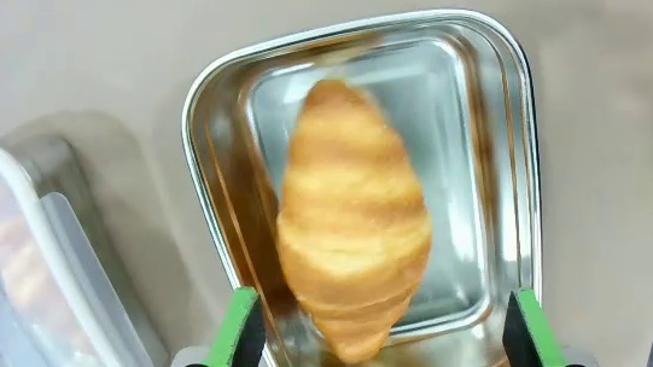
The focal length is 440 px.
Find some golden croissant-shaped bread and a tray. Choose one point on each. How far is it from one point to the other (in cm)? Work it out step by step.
Golden croissant-shaped bread: at (353, 221), depth ≈ 16.9 cm
Tray: at (444, 70), depth ≈ 19.8 cm
Gap across the image ≈ 7.8 cm
Depth gap = 19.8 - 16.9 = 2.9 cm
Distance = √(gap across the image² + depth gap²) = √(7.8² + 2.9²) = 8.3 cm
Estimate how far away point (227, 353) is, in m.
0.103
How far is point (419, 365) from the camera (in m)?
0.224
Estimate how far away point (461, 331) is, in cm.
23.3
